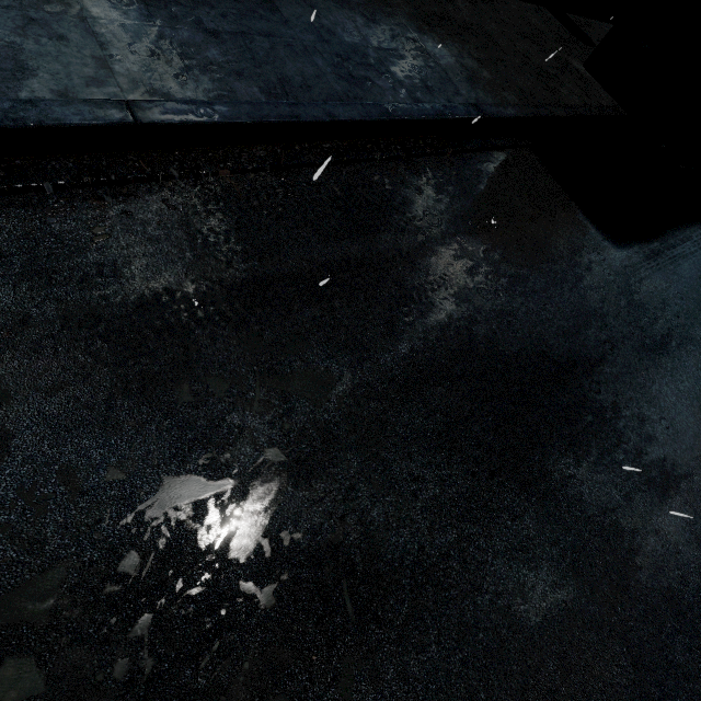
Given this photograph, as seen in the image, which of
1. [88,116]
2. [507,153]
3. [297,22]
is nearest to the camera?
[88,116]

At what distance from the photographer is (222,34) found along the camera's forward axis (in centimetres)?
426

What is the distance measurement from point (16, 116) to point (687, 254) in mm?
9848

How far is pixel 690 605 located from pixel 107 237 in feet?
20.6

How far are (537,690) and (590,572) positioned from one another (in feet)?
3.55

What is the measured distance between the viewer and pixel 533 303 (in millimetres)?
4473

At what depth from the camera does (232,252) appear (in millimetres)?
3301

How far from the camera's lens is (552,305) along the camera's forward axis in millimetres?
4594

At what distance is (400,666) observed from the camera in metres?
2.35

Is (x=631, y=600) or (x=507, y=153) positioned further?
(x=507, y=153)

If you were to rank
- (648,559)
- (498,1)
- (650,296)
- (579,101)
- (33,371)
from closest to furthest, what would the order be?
1. (33,371)
2. (648,559)
3. (650,296)
4. (579,101)
5. (498,1)

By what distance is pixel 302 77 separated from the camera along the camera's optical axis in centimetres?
444

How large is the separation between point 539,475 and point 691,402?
3094 mm

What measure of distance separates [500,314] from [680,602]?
3.22 metres

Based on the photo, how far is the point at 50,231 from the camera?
2814 mm

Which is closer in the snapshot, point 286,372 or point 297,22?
point 286,372

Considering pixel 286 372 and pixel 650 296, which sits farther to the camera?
pixel 650 296

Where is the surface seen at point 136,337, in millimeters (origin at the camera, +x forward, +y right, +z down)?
(2686, -1641, -97)

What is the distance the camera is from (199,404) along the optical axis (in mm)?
2633

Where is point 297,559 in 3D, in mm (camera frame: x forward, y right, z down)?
(2420, -367, 1441)

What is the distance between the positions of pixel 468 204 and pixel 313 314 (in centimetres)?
310

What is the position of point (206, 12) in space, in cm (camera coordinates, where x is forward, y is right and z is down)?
(434, -178, -418)

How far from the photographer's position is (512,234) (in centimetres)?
497
